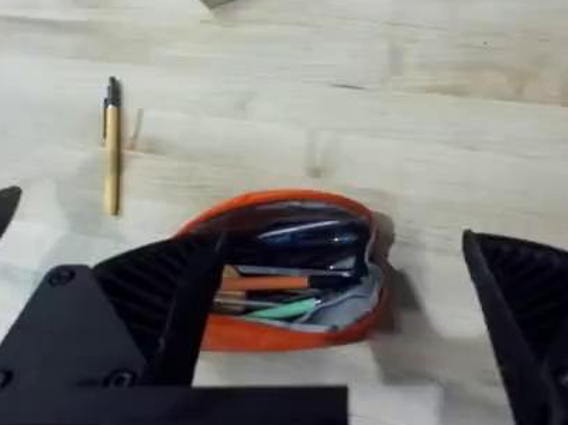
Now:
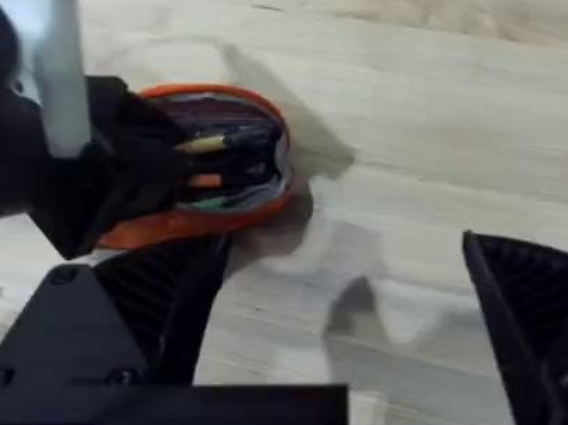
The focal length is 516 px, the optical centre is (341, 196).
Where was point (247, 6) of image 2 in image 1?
[327, 86]
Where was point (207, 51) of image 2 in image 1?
[289, 135]
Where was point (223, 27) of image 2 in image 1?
[304, 109]
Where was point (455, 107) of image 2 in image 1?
[560, 190]
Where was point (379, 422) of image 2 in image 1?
out of view
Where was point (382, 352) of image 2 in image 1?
out of view
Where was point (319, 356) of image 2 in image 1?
out of view
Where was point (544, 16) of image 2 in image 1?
out of view
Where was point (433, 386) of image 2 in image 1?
out of view
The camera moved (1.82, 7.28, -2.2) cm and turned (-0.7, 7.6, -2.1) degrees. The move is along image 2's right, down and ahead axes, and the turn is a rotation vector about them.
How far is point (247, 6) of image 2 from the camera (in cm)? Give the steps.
In image 1: (327, 86)
Lens distortion: small
Corrected for the turn = (327, 86) rotated by (0.7, -7.6, 2.1) degrees = (262, 76)
Parallax in y = 76 - 6 = 70 px
Pixels from centre = 76 - 196 = -120 px
Depth = (focal length × move down - pixels from centre × move ahead) / parallax = (516 × 7.28 - (-120) × (-2.2)) / 70 = (3756.48 - 264) / 70 = 3492.48 / 70 = 49.9 cm
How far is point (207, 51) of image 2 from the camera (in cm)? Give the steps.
In image 1: (289, 135)
Lens distortion: small
Corrected for the turn = (289, 135) rotated by (0.7, -7.6, 2.1) degrees = (221, 124)
Parallax in y = 124 - 51 = 73 px
Pixels from centre = 124 - 196 = -72 px
Depth = (focal length × move down - pixels from centre × move ahead) / parallax = (516 × 7.28 - (-72) × (-2.2)) / 73 = (3756.48 - 158.4) / 73 = 3598.08 / 73 = 49.3 cm
